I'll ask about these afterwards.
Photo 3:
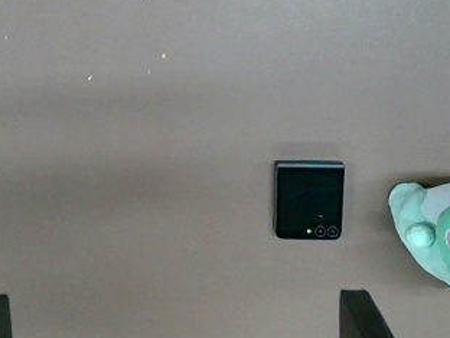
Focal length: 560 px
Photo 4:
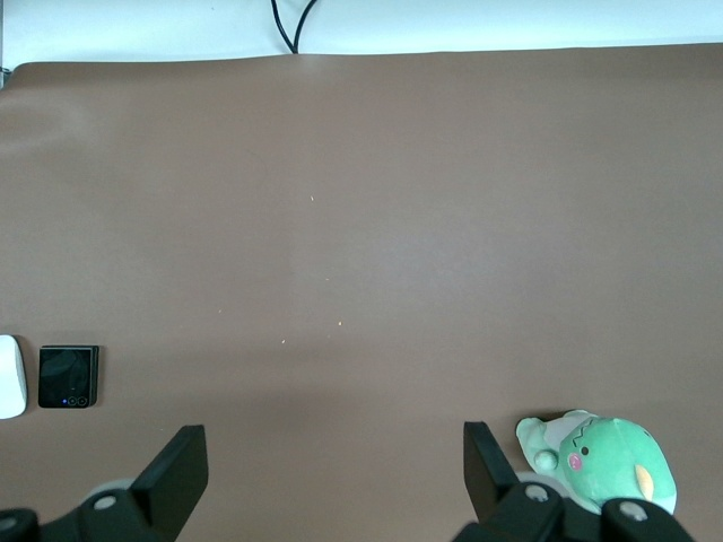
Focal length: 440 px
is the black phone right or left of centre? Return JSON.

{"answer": "left"}

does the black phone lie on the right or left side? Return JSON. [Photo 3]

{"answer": "right"}

